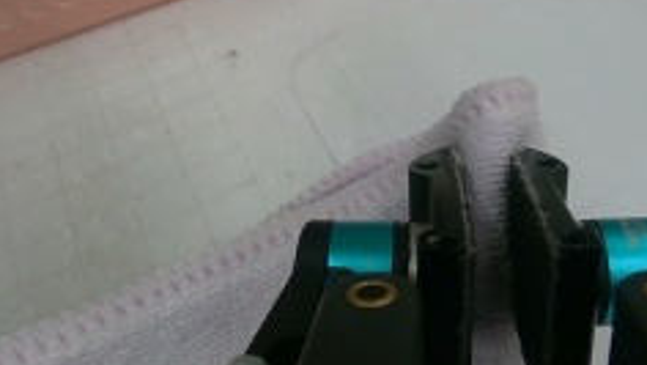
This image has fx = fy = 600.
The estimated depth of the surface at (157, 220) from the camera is 25 cm.
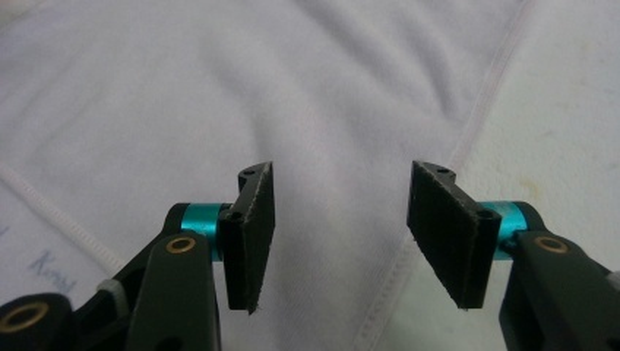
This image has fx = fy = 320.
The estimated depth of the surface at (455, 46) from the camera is 19 cm.
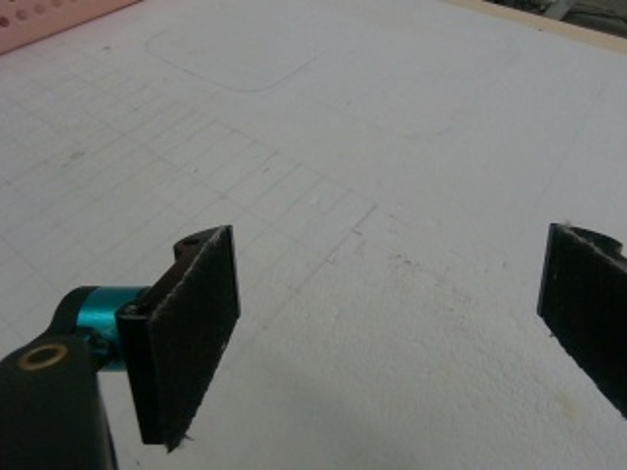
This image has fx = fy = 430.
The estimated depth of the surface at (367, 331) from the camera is 20 cm.
